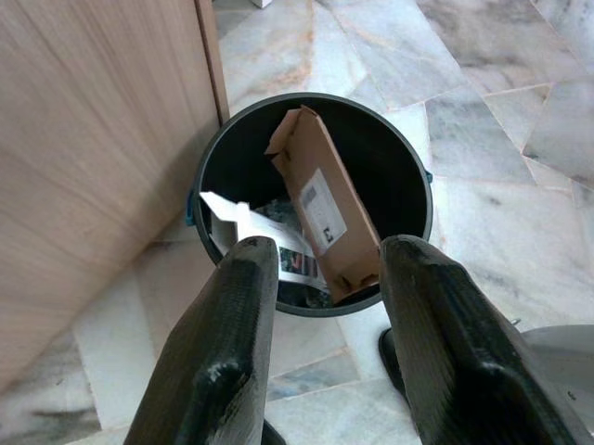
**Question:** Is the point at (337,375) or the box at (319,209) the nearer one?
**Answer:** box at (319,209)

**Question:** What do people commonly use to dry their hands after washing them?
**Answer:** A towel

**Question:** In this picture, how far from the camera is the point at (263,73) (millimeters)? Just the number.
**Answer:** 848

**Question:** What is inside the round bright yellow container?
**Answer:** The round container is black rather than yellow, and it holds a piece of brown cardboard packaging and some other packaging.

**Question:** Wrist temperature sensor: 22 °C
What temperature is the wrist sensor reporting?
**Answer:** The wrist sensor is reporting 22 °C.

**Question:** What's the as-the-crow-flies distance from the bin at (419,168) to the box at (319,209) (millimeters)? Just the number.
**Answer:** 142

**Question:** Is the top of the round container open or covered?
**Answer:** Open

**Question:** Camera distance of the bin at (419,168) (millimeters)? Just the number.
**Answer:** 480

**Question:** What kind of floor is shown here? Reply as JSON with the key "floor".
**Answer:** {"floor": "marble-look tiles"}

